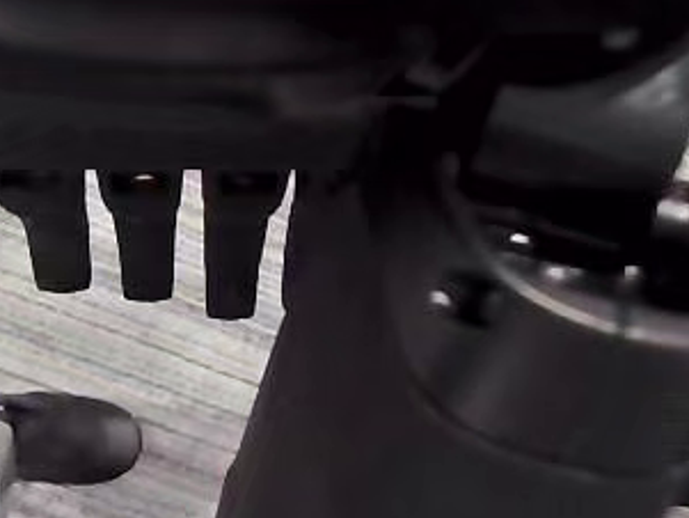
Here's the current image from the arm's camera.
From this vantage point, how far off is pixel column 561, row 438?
The distance between the lens and pixel column 561, row 438 is 0.066 m.

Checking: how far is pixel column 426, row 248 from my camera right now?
Pixel column 426, row 248 has a depth from the camera of 0.065 m.

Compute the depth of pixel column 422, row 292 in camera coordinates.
Measured from the camera, pixel column 422, row 292 is 0.066 m away.

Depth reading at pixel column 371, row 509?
The scene depth at pixel column 371, row 509 is 0.073 m.

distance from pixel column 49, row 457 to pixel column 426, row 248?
The direct distance between pixel column 49, row 457 and pixel column 426, row 248 works out to 0.517 m.

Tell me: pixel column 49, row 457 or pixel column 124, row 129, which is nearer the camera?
Between pixel column 49, row 457 and pixel column 124, row 129, the one that comes first in depth is pixel column 124, row 129.

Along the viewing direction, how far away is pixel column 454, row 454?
Looking through the camera, pixel column 454, row 454 is about 0.068 m away.

